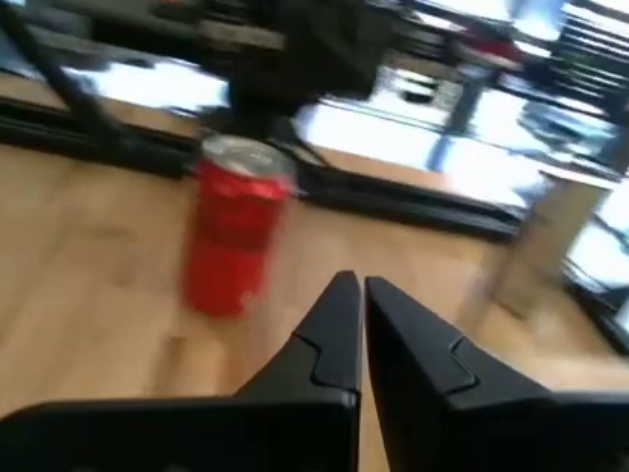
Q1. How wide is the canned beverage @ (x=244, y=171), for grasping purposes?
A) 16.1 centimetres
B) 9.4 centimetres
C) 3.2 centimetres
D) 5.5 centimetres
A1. D

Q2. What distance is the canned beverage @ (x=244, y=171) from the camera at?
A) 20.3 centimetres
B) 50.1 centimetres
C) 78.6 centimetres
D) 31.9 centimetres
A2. D

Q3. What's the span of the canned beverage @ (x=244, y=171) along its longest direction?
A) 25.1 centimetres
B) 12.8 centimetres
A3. B

